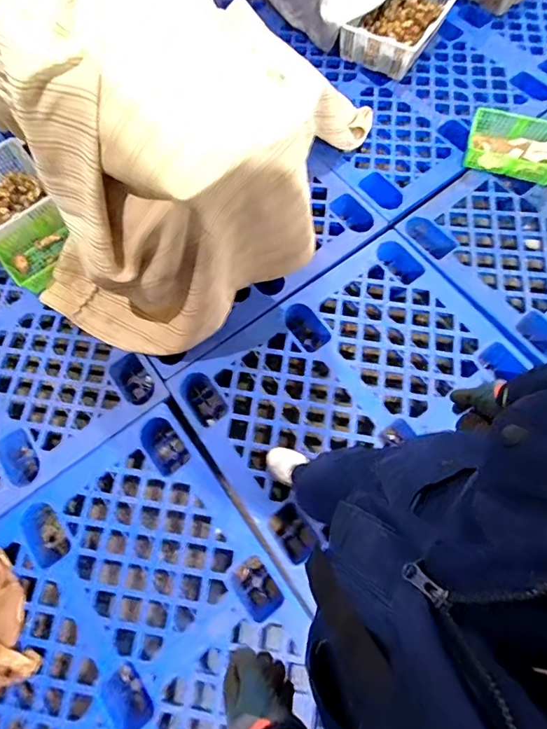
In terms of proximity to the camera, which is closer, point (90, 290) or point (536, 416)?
point (536, 416)

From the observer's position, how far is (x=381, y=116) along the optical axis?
160.1cm

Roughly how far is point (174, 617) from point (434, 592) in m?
1.153

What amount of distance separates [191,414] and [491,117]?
57.90 inches

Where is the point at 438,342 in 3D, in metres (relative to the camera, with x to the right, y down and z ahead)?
(0.558, -0.084, 1.518)

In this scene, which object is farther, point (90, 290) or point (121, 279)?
point (90, 290)

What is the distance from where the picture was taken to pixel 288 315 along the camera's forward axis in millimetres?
1451

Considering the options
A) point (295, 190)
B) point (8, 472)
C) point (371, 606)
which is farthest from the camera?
point (8, 472)

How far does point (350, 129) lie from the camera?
151.6cm

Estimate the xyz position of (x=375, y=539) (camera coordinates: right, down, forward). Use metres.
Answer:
(0.102, 0.177, 0.468)

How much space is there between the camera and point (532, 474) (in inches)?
9.81

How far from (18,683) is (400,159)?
6.654 feet

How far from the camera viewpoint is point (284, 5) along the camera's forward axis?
1600 millimetres

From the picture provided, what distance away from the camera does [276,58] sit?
3.892ft

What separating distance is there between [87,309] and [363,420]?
3.286 feet

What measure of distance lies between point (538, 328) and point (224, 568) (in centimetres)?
121.5

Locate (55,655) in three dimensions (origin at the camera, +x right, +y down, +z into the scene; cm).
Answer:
(-59.3, 77.7, 118.2)

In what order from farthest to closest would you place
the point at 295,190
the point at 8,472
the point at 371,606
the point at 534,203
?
the point at 534,203, the point at 8,472, the point at 295,190, the point at 371,606

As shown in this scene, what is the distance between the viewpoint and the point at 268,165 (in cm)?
85.7

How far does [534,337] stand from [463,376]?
267 mm

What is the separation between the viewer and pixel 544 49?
1.622 metres

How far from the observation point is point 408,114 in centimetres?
160.3
